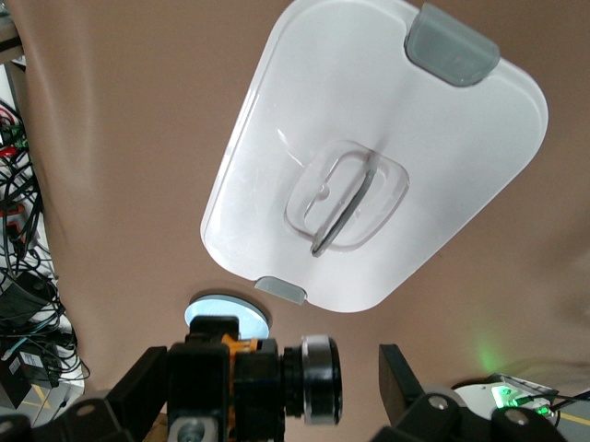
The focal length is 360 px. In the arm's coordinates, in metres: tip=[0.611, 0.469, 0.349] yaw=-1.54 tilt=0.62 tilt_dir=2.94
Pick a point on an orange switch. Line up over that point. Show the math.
Orange switch: at (241, 344)
Where the gripper would land: (273, 352)
Gap right in the image ~ -0.016 m
Gap up in the image ~ 0.002 m
Image right, in the arm's axes = (cos(yaw), sin(yaw)) = (cos(-1.54), sin(-1.54)) = (0.031, -1.000)
Image up, in the arm's axes = (-sin(yaw), cos(yaw)) = (1.000, 0.031)
Move = gap right * image right + gap up * image up = -0.016 * (0.031, -1.000) + 0.002 * (1.000, 0.031) = (0.002, 0.016) m
Target = tip + move = (0.611, 0.469) + (0.002, 0.016) = (0.613, 0.485) m
Length of the move = sqrt(0.002**2 + 0.016**2) = 0.016 m
Lined up before the move (within 0.02 m)? 0.016 < 0.02, so yes
